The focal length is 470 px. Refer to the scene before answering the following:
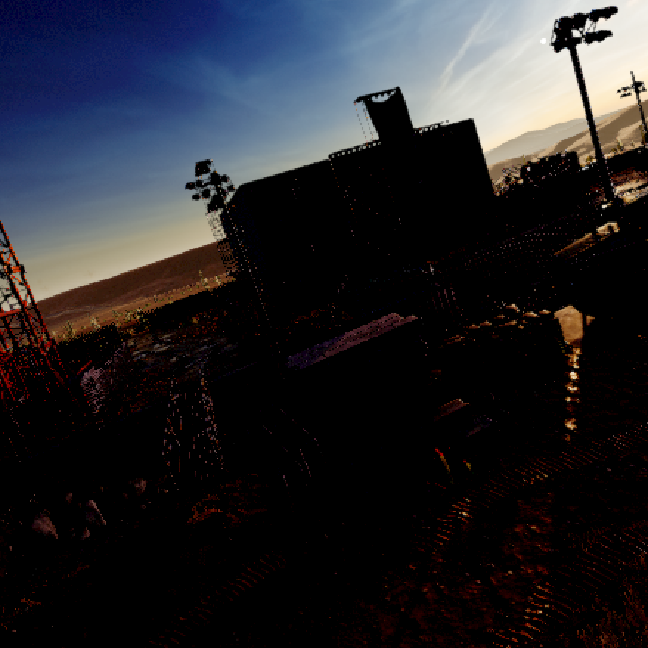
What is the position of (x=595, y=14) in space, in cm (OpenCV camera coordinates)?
(1047, -1197, 1617)

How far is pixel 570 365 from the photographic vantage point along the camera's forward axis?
14577 millimetres

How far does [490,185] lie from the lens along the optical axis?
4573 cm

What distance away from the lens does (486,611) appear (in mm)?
8045

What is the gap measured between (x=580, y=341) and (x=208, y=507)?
13.0m

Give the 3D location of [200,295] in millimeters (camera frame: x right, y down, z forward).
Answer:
(-16584, -4365, 65725)

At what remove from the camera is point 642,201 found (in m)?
14.2

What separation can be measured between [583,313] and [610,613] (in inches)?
486

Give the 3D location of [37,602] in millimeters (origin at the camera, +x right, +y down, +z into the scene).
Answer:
(-7013, 6760, 13199)

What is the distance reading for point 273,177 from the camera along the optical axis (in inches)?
1572

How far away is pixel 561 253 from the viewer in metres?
15.6

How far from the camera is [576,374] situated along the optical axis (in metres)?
14.0

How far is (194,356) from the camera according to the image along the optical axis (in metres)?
37.5

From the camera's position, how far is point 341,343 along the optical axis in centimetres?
1476

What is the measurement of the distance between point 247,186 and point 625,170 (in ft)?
173

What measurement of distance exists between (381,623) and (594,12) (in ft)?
68.6
